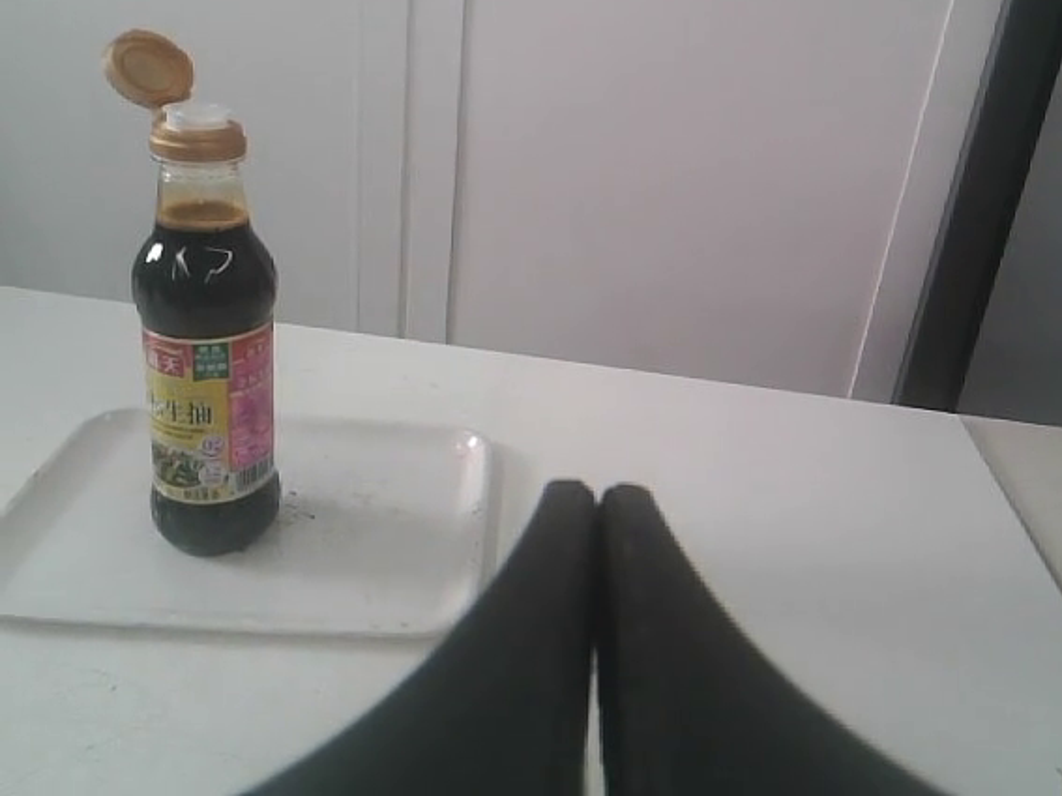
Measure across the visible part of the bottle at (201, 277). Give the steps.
Actual size ~ 26.0 cm
Edges: (178, 49), (230, 550)
Size in pixels = sqrt((230 - 178)**2 + (550 - 49)**2) = 504 px
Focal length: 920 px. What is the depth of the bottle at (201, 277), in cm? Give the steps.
Distance = focal length * actual size / size in pixels = 920 * 26.0 / 504 = 47.5 cm
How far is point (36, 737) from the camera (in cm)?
39.0
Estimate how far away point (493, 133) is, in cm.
115.8
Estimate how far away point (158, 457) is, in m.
0.479
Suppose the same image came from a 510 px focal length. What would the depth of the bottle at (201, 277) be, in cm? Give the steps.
Distance = focal length * actual size / size in pixels = 510 * 26.0 / 504 = 26.3 cm
